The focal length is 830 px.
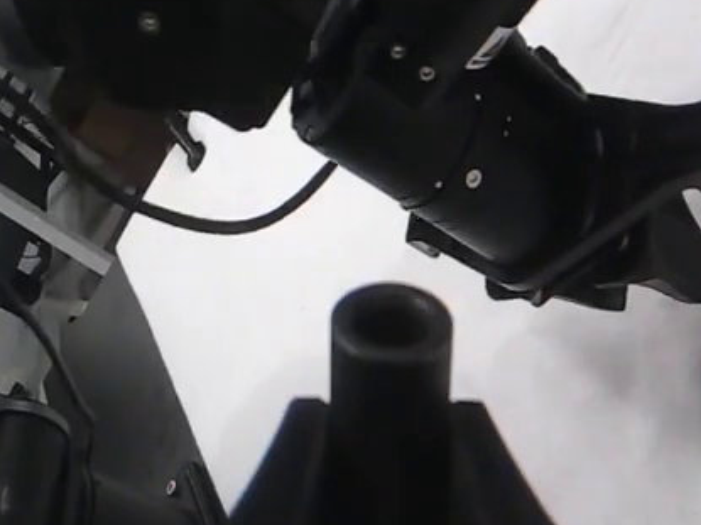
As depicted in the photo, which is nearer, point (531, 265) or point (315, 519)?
point (315, 519)

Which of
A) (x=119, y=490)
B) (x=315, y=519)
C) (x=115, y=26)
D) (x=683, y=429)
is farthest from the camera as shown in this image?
(x=119, y=490)

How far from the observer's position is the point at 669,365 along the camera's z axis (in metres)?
0.34

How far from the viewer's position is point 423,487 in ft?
0.35

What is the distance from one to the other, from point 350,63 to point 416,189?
0.158 ft

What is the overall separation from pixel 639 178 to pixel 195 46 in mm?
132

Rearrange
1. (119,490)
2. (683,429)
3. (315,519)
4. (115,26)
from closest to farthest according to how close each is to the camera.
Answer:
(315,519), (115,26), (683,429), (119,490)

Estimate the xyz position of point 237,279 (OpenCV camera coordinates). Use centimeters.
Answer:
(-8.0, 1.2, 60.1)

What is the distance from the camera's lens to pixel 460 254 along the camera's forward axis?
0.29 meters

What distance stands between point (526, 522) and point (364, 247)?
0.43m

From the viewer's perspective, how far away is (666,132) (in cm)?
23.8

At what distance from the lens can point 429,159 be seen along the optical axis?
0.778 ft

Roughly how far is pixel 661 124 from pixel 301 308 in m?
0.33

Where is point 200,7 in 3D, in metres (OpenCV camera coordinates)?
(-0.038, -0.064, 0.208)

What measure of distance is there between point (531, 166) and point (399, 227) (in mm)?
256

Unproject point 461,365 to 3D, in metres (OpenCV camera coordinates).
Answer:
(0.057, 0.052, 0.424)

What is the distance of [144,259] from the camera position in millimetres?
694

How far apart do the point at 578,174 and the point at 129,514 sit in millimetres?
317

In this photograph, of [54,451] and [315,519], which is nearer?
[315,519]

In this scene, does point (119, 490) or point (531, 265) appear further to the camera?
point (119, 490)

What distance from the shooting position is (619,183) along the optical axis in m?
0.24

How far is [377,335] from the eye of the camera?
11.0 cm

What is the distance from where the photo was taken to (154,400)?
610mm
